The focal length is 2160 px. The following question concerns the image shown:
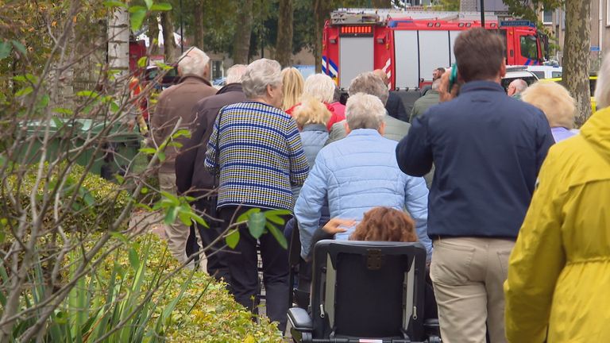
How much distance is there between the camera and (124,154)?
25.4 m

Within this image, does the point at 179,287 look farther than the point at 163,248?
No

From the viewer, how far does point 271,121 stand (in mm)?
12703

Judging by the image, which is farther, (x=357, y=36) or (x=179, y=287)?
(x=357, y=36)

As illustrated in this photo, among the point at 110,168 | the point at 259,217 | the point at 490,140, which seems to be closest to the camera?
the point at 259,217

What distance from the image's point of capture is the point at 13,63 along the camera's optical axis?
51.0 ft

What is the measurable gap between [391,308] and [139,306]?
3.03m

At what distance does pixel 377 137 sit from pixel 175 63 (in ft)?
14.5

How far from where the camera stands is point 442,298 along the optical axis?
29.9 feet

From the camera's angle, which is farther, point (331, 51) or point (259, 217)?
point (331, 51)

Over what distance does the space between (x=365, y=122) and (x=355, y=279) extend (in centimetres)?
223

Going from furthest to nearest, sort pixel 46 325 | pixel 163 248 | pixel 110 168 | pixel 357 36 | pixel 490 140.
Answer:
pixel 357 36
pixel 110 168
pixel 163 248
pixel 490 140
pixel 46 325

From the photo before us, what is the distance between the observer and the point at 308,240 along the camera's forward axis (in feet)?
37.8

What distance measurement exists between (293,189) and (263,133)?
5.62 ft

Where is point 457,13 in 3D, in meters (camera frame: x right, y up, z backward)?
(4.04, 4.18, -57.16)

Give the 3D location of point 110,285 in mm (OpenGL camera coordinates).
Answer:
(-689, -403, -7652)

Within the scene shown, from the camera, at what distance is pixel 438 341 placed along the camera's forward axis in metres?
10.1

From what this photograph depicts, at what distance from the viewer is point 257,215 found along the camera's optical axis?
5492 millimetres

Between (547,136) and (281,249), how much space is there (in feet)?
13.5

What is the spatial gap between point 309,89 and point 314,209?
5610 millimetres

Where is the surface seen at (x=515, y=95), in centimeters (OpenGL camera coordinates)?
(197, 71, -2022)

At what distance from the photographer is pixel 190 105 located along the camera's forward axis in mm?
15984

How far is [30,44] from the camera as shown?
1583cm
